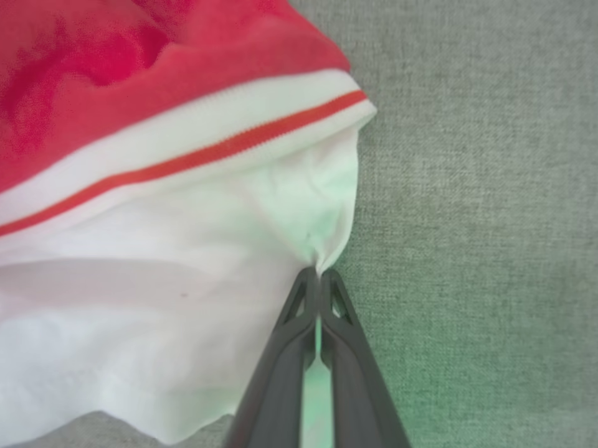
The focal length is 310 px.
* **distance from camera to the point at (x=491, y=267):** 0.095 m
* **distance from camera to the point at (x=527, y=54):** 0.098 m
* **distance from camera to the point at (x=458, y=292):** 0.096 m
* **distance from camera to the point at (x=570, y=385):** 0.093 m
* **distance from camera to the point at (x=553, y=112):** 0.096 m
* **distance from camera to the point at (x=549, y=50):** 0.097 m
